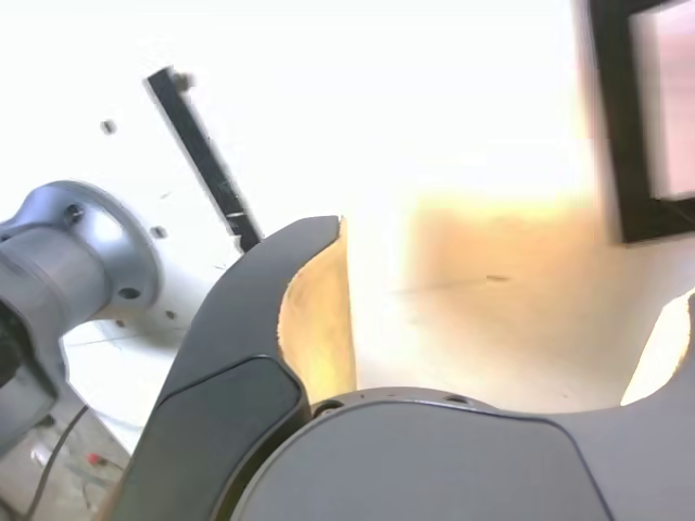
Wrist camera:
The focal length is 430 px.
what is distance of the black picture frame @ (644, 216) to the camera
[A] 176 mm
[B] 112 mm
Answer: [A] 176 mm
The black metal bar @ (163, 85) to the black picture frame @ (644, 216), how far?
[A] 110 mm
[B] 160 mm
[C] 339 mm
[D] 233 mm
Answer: [D] 233 mm
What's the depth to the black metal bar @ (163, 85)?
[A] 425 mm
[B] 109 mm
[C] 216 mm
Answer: [C] 216 mm
